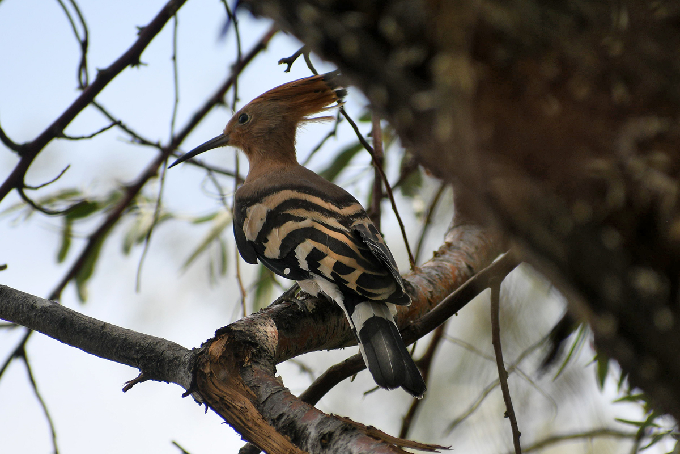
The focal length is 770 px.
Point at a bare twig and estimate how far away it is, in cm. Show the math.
Pixel: (153, 166)
Edges: (50, 297), (274, 27)
Span in the image = sqrt((274 - 50)^2 + (297 - 27)^2) = 351 px
Actual span: about 31.4 cm
Depth = focal length * actual span / span in the image = 770 * 31.4 / 351 = 68.9 cm
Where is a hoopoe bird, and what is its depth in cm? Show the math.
Pixel: (317, 225)
Edges: (251, 102), (417, 396)
Span in the image = sqrt((417 - 251)^2 + (396 - 102)^2) = 338 px
Actual span: about 25.3 cm
Depth = focal length * actual span / span in the image = 770 * 25.3 / 338 = 57.6 cm
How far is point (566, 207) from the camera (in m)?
0.28
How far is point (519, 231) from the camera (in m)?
0.28
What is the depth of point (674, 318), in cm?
28.4
